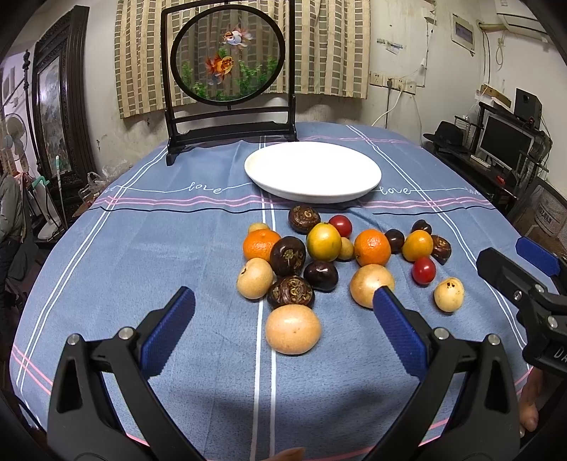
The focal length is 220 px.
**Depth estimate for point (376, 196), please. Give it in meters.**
0.364

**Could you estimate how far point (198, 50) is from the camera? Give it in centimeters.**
39.6

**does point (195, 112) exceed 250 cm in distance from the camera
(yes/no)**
No.

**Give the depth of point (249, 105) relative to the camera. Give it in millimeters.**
1090

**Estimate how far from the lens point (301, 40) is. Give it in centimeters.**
79.6

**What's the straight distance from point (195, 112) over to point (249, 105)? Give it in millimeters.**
324

